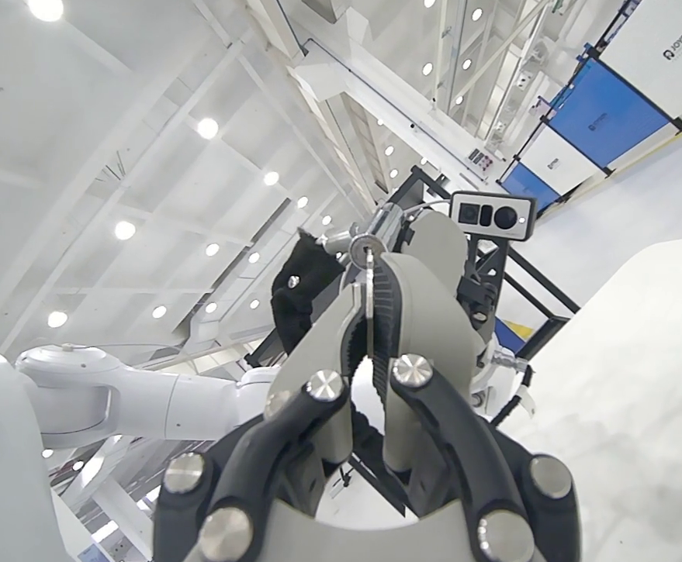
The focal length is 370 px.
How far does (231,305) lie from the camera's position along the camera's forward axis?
6.67m

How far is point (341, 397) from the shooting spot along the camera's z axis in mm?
84

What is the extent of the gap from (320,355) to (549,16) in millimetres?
6563

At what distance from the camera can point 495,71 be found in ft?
18.91

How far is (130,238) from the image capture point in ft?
14.49

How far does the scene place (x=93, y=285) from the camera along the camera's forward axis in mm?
4453

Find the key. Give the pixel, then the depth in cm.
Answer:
(368, 294), 12.0 cm

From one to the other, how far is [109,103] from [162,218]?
1560 mm

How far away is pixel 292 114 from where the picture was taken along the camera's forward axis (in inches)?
190.23

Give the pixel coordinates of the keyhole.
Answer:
(362,249)

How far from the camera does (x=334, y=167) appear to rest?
20.588ft

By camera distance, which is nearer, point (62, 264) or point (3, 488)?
point (3, 488)

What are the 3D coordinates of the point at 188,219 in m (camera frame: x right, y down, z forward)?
(-1.946, -0.793, 4.885)

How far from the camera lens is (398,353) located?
0.10 metres

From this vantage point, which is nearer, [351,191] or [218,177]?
[218,177]

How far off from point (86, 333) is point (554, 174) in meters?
6.55

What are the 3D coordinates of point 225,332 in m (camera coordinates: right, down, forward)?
(-2.106, 0.909, 6.895)

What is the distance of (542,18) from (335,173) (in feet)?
12.66

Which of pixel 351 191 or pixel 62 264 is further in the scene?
pixel 351 191
